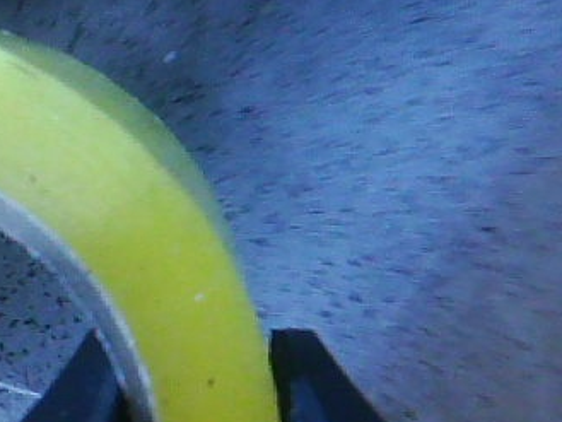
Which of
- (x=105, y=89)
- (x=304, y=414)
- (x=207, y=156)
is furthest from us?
(x=207, y=156)

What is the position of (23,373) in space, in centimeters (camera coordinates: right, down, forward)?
(-6.3, 4.0, 20.2)

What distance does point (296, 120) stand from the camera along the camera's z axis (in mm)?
233

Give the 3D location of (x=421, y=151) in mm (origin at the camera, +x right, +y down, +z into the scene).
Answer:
(39, -17, 243)

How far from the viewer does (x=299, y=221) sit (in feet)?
0.768

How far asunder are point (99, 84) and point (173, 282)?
5.3 cm

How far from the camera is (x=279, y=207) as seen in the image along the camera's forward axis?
0.764ft

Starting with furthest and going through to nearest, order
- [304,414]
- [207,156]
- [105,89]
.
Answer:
[207,156] → [105,89] → [304,414]

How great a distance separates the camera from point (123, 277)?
0.096 meters

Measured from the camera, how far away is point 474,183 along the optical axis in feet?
0.803

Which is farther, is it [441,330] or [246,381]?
[441,330]

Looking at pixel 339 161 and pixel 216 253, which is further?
pixel 339 161

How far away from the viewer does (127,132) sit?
9.7cm

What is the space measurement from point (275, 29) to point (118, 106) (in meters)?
0.119

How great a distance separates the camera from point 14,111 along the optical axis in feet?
0.297

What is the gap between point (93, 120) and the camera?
0.309ft

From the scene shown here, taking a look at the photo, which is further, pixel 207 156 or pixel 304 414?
pixel 207 156

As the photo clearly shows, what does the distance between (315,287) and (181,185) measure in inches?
5.50

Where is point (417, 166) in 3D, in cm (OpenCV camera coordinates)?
(3.8, -1.3, 24.2)

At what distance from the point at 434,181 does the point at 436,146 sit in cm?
1.0

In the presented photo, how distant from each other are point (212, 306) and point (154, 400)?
13 millimetres

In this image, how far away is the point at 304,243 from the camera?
0.235 metres

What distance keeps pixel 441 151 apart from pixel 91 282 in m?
0.165
